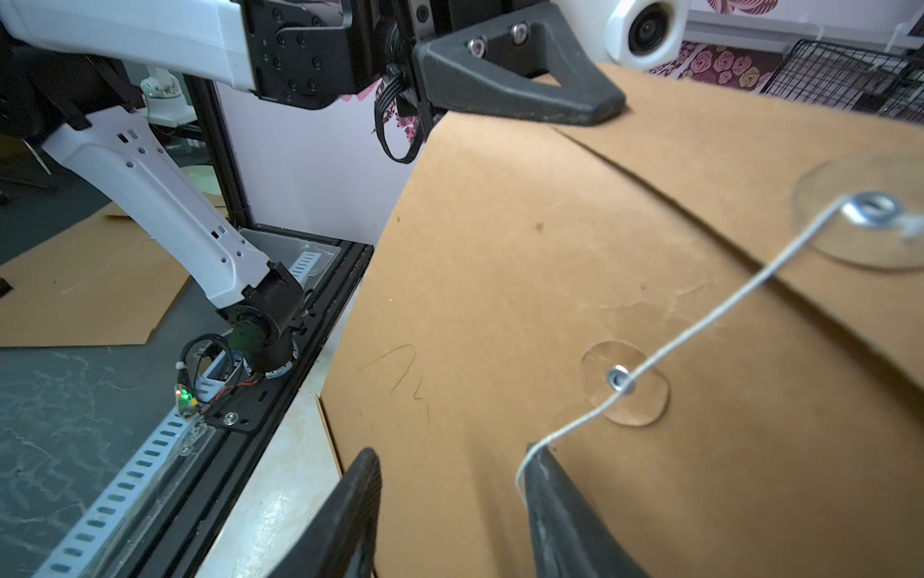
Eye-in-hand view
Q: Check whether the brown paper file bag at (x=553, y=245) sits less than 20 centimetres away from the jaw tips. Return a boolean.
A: true
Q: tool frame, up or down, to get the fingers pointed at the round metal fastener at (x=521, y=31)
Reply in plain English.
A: For pointing at the round metal fastener at (x=521, y=31), the required vertical shift in the end effector's frame is up.
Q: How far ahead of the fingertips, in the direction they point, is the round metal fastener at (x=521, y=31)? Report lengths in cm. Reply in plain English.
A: Along the tool axis, the round metal fastener at (x=521, y=31) sits beyond the tool tip by 10.1 centimetres.
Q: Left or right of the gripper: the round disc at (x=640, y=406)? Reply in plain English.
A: To grasp the round disc at (x=640, y=406), the jaws have to slide right.
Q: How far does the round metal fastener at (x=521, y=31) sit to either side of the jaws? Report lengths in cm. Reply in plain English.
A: The lateral offset of the round metal fastener at (x=521, y=31) from the gripper fingertips is 2.8 centimetres right.
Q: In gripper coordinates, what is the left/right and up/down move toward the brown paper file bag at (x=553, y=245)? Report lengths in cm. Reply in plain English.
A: To line the gripper up with the brown paper file bag at (x=553, y=245) in its own frame, it should move 3.2 centimetres right and 5.0 centimetres up.
